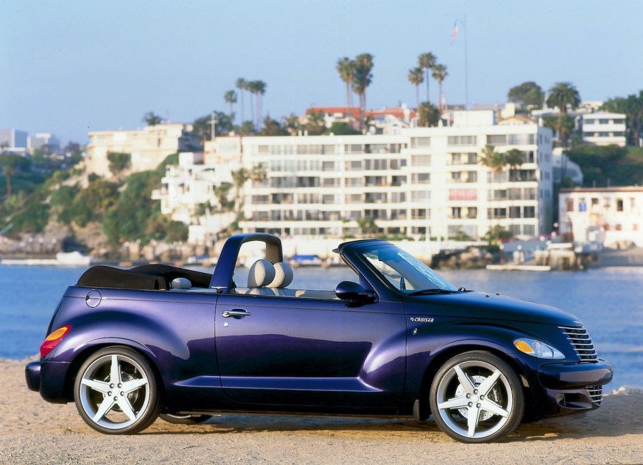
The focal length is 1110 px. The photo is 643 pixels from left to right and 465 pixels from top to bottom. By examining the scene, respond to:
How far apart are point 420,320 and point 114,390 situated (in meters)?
2.46

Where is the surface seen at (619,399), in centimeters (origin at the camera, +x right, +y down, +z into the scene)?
(310, 174, 1159)

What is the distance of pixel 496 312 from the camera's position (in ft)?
26.6

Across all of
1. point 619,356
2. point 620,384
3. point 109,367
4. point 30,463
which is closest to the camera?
point 30,463

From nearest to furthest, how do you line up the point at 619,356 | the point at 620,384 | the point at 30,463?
the point at 30,463, the point at 620,384, the point at 619,356

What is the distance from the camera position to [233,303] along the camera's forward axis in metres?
8.41

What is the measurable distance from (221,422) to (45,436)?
1.67m

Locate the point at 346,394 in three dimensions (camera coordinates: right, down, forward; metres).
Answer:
(0.18, 1.19, 8.18)

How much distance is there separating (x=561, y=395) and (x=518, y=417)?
1.13ft

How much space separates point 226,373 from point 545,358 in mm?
2367

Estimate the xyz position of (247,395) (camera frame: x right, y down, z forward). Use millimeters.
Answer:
(-559, 1226, 8375)

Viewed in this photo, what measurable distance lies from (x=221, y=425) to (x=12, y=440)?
1.84 meters

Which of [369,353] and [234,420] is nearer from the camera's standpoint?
[369,353]

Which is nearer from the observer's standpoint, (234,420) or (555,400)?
(555,400)

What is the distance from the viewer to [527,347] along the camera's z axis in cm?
795

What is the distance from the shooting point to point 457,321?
8.09m

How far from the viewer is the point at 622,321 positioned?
210ft

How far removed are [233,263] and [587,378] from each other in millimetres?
2778

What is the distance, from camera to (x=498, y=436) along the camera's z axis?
8023 millimetres

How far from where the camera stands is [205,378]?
27.8ft

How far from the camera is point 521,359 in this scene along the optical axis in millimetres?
7926

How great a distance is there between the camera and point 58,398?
8766mm

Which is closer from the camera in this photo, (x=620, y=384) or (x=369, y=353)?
(x=369, y=353)
